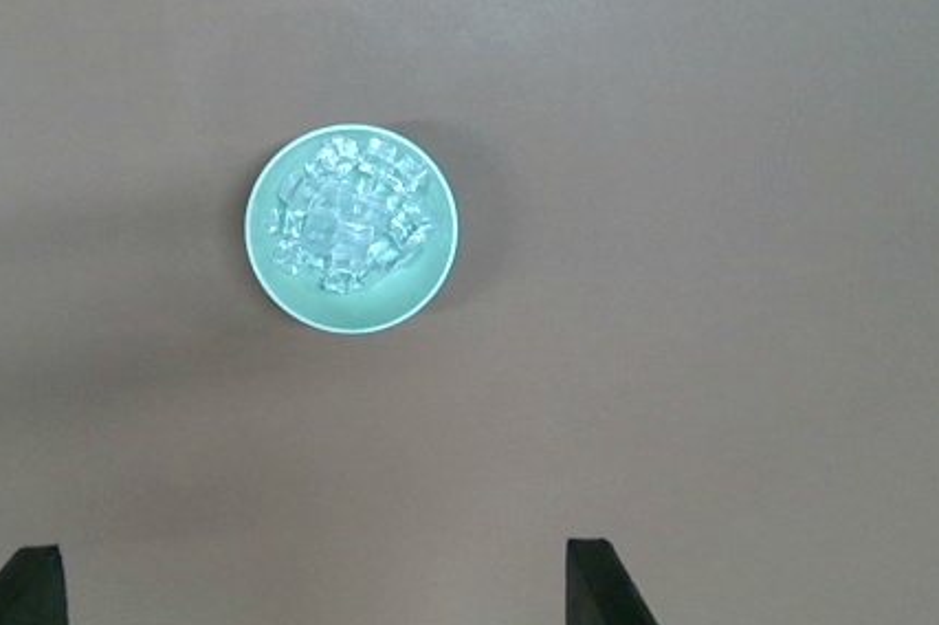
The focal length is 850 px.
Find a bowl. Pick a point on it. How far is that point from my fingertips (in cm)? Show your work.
Where the fingertips would meet: at (316, 557), depth: about 16.4 cm
Bowl: at (282, 269), depth: about 56.7 cm
Ahead = object depth - fingertip depth = 56.7 - 16.4 = 40.3 cm
Right of the fingertips: about -4.9 cm
Down from the fingertips: about -4.5 cm
Straight-line distance = sqrt(ahead^2 + right^2 + down^2) = sqrt(40.3^2 + (-4.9)^2 + (-4.5)^2) = 40.8 cm
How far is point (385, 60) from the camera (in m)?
0.571
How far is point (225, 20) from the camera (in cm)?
56.6
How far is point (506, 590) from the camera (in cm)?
65.2
